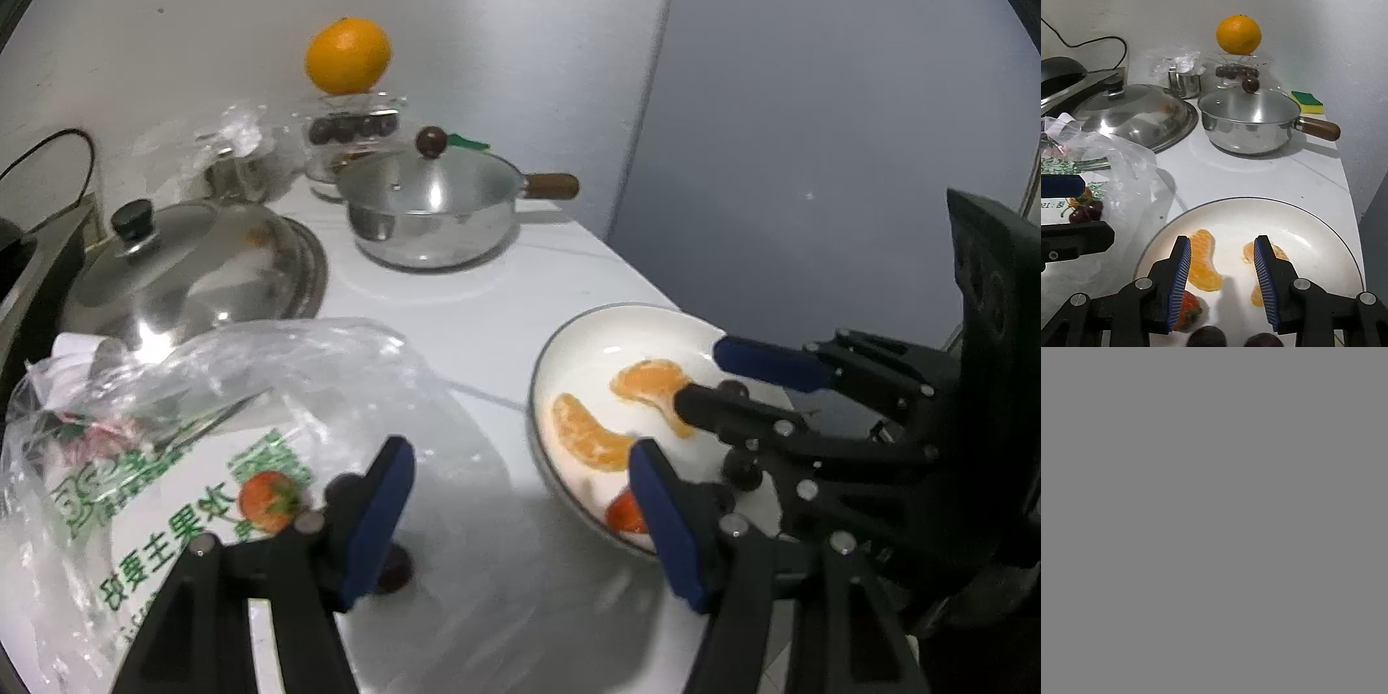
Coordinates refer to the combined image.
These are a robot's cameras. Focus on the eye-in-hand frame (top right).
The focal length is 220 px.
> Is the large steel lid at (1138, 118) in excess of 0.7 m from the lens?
no
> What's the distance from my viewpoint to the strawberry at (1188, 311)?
~0.131 m
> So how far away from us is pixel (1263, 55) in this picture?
~0.525 m
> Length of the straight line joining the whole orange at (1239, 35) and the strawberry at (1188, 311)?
~0.444 m
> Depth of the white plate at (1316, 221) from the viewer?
~0.195 m
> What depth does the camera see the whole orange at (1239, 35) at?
~0.378 m
